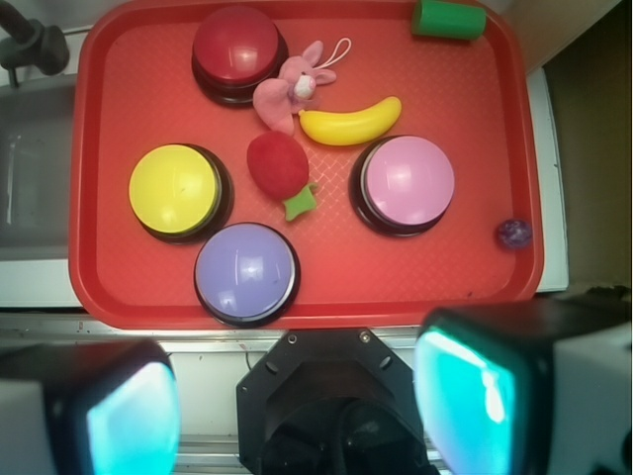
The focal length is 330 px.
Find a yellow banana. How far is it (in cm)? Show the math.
Pixel: (361, 126)
Opposite edges: (305, 131), (399, 116)
Span in the image = √((399 - 305)² + (131 - 116)²) = 95 px
True span ≈ 7.8 cm
Depth = focal length · true span / span in the image = 330 · 7.8 / 95 = 27.1 cm
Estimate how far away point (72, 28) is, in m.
0.279
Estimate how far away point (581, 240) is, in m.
0.270
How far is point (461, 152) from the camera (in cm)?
27.9
